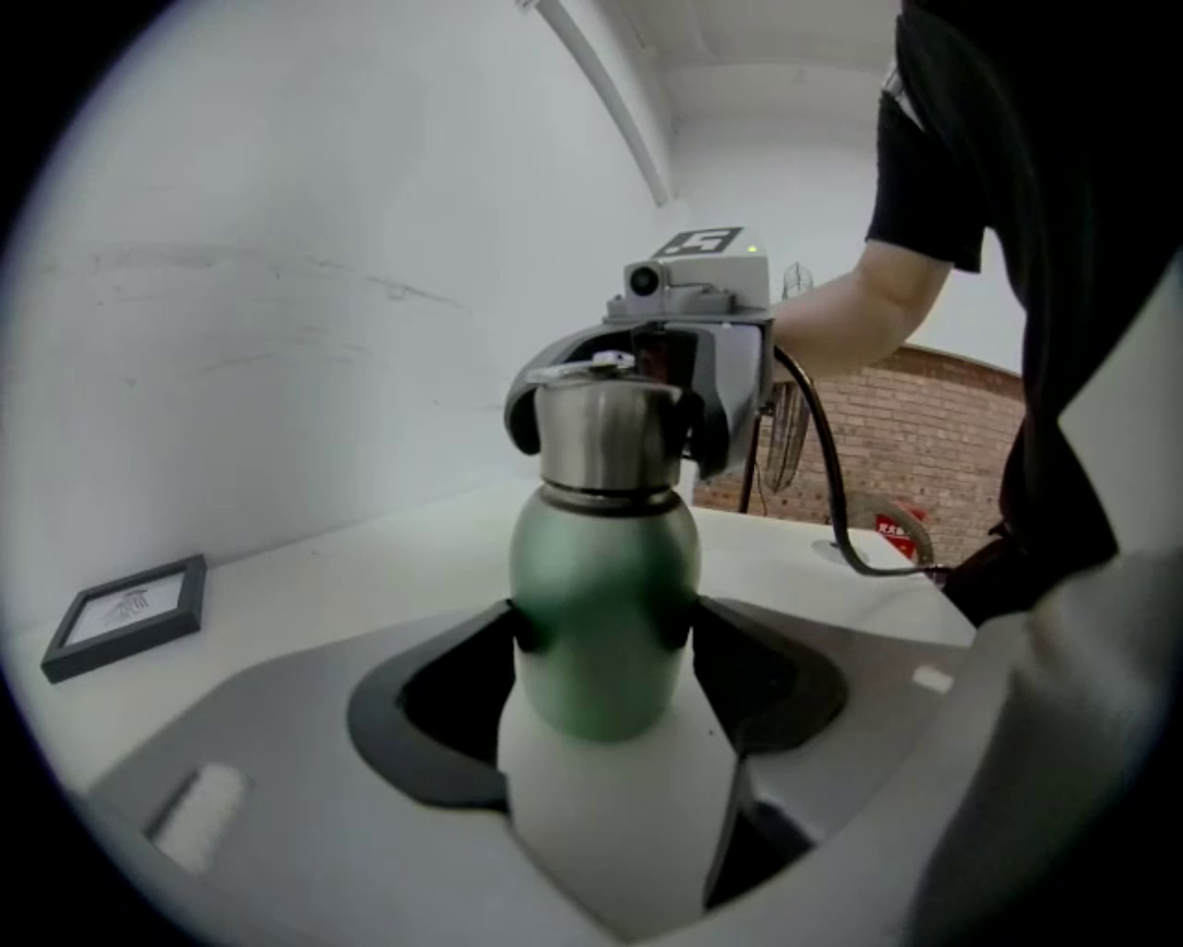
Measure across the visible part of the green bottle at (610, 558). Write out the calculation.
Actual size ≈ 6.8 cm
Edges: (510, 553), (699, 563)
Size in the image = √((699 - 510)² + (563 - 553)²) = 189 px
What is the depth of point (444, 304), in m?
0.326
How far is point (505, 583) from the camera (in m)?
0.202
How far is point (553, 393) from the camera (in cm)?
8.3
